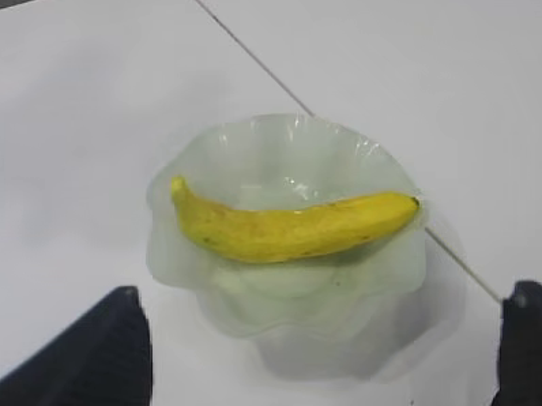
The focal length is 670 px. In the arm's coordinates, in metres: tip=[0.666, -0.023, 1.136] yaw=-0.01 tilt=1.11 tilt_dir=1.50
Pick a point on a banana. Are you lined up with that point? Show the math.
Banana: pixel (293, 221)
Going straight down, the gripper lands: below the picture
Gap right in the picture ~ 0.022 m
Gap up in the picture ~ 0.217 m
Picture right, in the arm's axes = (cos(yaw), sin(yaw)) = (cos(-0.01), sin(-0.01)) = (1.000, -0.010)
Picture up, in the arm's axes = (-sin(yaw), cos(yaw)) = (0.010, 1.000)
Move = gap right * picture right + gap up * picture up = 0.022 * (1.000, -0.010) + 0.217 * (0.010, 1.000) = (0.024, 0.217) m
Goal = tip + move = (0.666, -0.023) + (0.024, 0.217) = (0.690, 0.194) m
Length of the move = sqrt(0.024**2 + 0.217**2) = 0.218 m
Lined up (within 0.02 m)? 0.218 >= 0.02, so no
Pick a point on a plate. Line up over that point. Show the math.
Plate: pixel (301, 303)
Going straight down, the gripper lands: below the picture
Gap right in the picture ~ 0.032 m
Gap up in the picture ~ 0.168 m
Picture right, in the arm's axes = (cos(yaw), sin(yaw)) = (cos(-0.01), sin(-0.01)) = (1.000, -0.010)
Picture up, in the arm's axes = (-sin(yaw), cos(yaw)) = (0.010, 1.000)
Move = gap right * picture right + gap up * picture up = 0.032 * (1.000, -0.010) + 0.168 * (0.010, 1.000) = (0.034, 0.168) m
Goal = tip + move = (0.666, -0.023) + (0.034, 0.168) = (0.700, 0.145) m
Length of the move = sqrt(0.034**2 + 0.168**2) = 0.171 m
Already lined up (within 0.02 m)? 0.171 >= 0.02, so no
